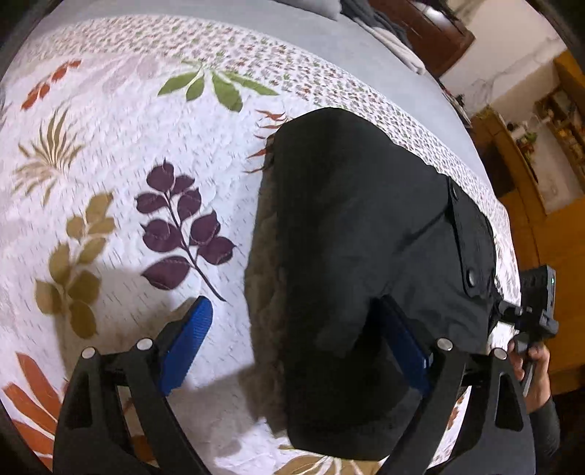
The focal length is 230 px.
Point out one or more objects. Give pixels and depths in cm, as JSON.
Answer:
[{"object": "leaf-print bedspread", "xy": [128, 128], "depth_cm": 12.7}]

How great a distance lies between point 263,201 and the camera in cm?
17.1

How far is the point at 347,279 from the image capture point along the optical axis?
0.352 feet

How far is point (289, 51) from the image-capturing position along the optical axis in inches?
11.06

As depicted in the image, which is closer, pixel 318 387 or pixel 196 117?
pixel 318 387

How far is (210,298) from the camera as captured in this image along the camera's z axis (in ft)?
0.413

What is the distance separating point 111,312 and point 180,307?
0.145 ft

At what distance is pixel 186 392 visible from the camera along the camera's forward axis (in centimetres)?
9.5

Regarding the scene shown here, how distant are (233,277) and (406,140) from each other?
37.7 cm

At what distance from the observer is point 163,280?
0.115 metres

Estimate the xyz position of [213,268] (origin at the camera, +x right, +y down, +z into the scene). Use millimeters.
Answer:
(-51, 18, 133)

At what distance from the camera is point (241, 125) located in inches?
7.31

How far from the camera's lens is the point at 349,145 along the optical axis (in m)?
0.135

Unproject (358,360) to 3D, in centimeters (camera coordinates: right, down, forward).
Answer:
(3.2, 5.9, 9.6)

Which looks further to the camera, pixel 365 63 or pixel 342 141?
pixel 365 63

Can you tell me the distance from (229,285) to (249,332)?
32 mm

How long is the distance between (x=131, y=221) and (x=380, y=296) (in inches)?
6.09

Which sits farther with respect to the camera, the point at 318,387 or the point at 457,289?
the point at 457,289
